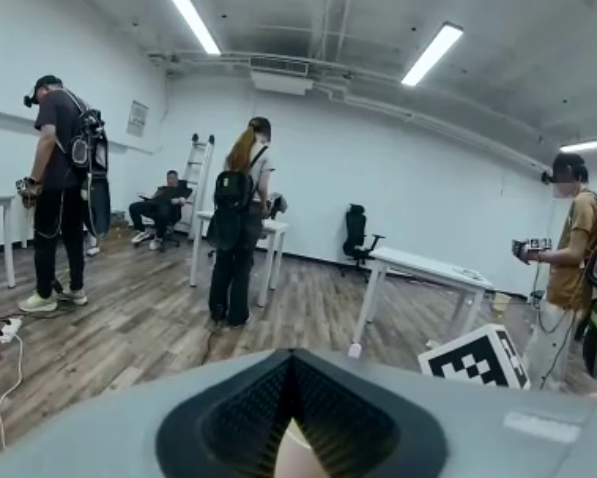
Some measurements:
[request] What is the depth value of point (76, 317)? Use a full sentence.
[reply] From where the picture was taken, point (76, 317) is about 1.17 m away.
[request] Estimate the camera's range to point (397, 106). Use a full sentence.
[reply] Point (397, 106) is at a depth of 3.26 m.
[request] Need to know how much deeper point (208, 171) is than point (148, 264). Use a full sentence.
[reply] Behind point (148, 264), at a greater camera distance, sits point (208, 171), by 1.42 m.
